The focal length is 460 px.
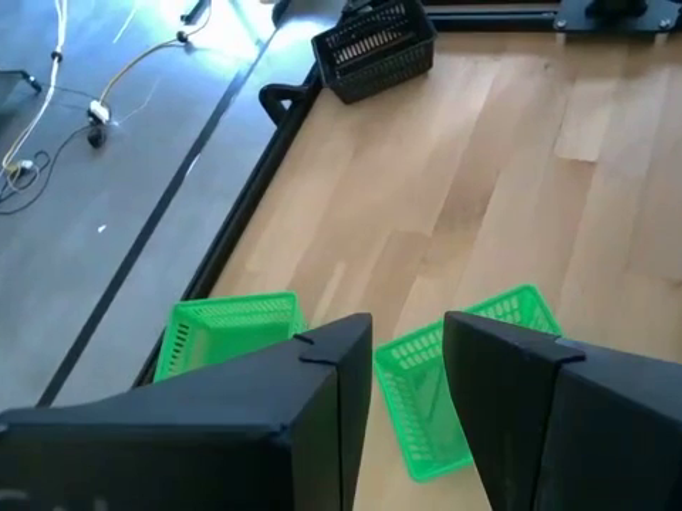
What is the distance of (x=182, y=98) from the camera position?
270.1cm

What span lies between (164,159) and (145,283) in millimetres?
746

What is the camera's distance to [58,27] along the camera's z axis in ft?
11.270

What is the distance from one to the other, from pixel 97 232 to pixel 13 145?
1.330m

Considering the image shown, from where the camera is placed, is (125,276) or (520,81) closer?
(520,81)

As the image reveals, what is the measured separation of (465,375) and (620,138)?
1.593 feet

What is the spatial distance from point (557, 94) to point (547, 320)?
298 mm

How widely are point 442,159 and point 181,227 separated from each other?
187.1 cm

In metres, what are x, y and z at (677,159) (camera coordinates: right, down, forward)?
(0.332, -0.095, 0.435)

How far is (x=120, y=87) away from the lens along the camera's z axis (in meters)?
3.019

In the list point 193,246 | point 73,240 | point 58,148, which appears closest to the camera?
point 193,246

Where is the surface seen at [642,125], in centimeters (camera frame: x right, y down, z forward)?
(31.7, -13.7, 46.5)

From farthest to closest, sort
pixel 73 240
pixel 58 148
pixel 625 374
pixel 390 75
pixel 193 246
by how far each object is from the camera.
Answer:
1. pixel 58 148
2. pixel 73 240
3. pixel 193 246
4. pixel 390 75
5. pixel 625 374

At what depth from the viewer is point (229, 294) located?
1.869ft

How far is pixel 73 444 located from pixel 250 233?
0.574m

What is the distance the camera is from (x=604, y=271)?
41.5 centimetres

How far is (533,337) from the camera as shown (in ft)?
0.253

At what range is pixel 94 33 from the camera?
11.391 feet

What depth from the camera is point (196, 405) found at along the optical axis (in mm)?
46

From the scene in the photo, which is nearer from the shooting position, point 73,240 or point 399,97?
point 399,97

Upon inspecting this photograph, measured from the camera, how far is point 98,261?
2.320 m

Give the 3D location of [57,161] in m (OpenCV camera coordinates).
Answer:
(-1.739, -0.580, 2.893)
